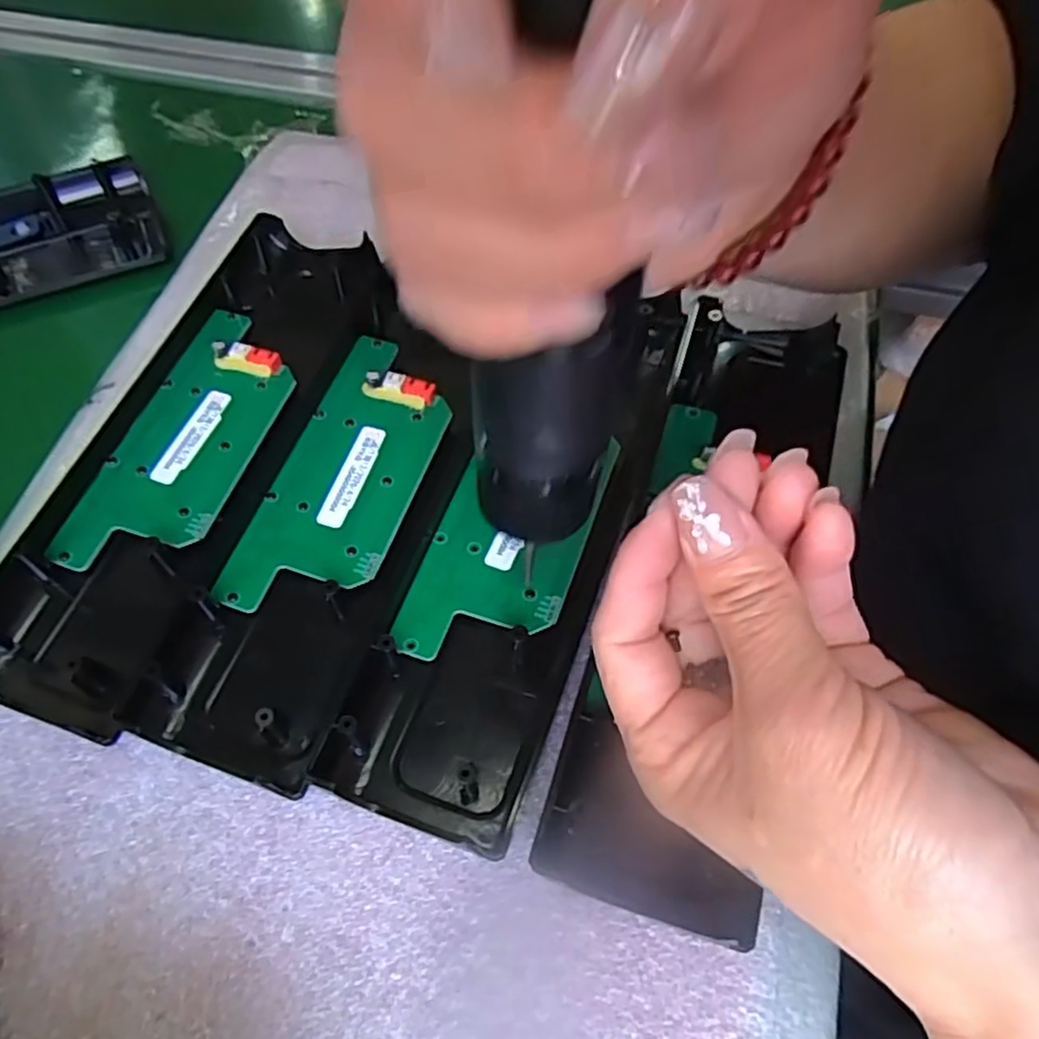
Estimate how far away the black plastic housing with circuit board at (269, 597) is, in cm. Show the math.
Edge pixels: (371, 245), (195, 760)
Physical size ≈ 21.8 cm
Size in the image = √((371 − 195)² + (760 − 245)²) = 544 px
Focal length ≈ 680 px
Distance = focal length × physical size / size in the image = 680 × 21.8 / 544 = 27.2 cm
